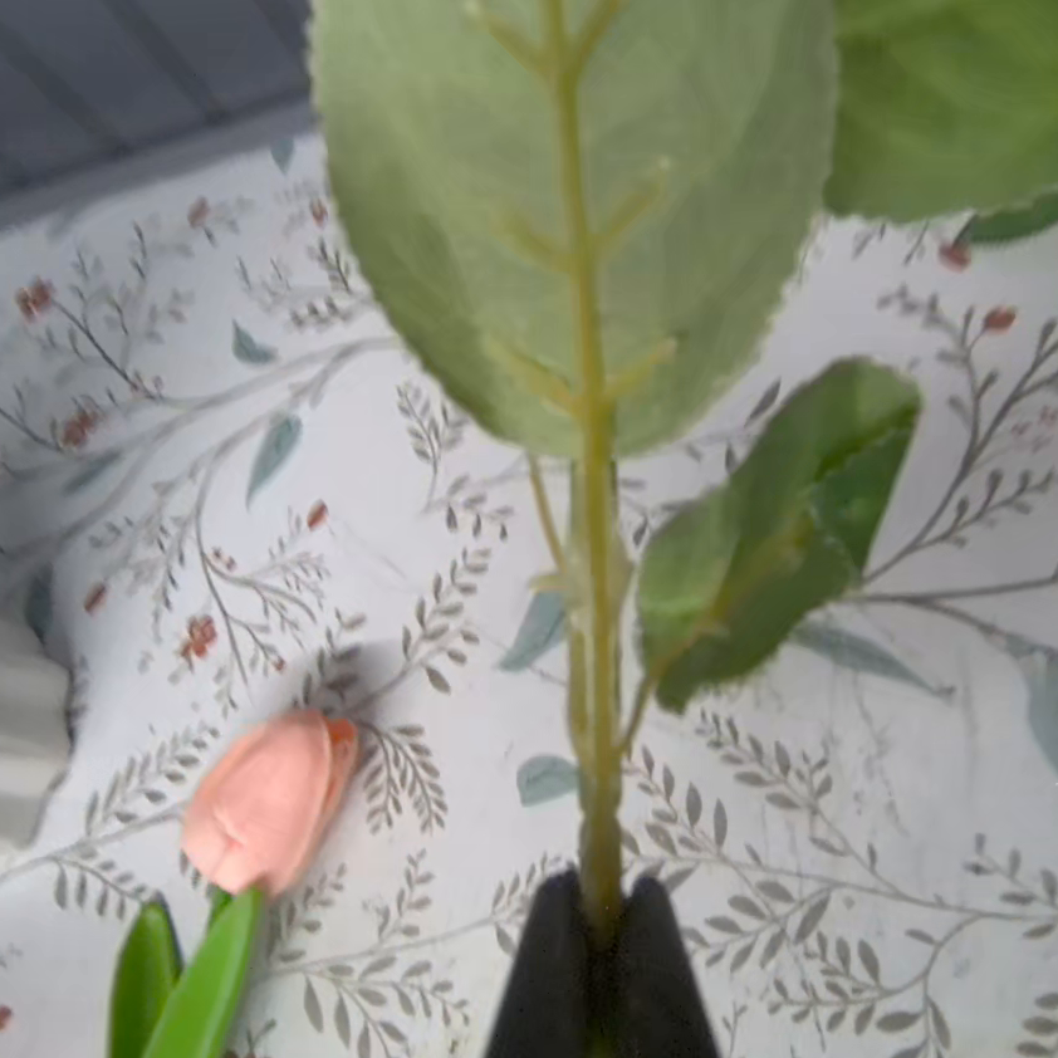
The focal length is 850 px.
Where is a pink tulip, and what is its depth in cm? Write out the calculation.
Position in the image: (260, 813)
Opposite edges: (214, 766), (326, 828)
Size in the image = √((326 - 214)² + (828 - 766)²) = 128 px
Actual size ≈ 3.2 cm
Depth = focal length · actual size / size in the image = 850 · 3.2 / 128 = 21.2 cm
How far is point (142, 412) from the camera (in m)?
0.315
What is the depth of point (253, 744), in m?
0.217
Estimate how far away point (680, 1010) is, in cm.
7.3
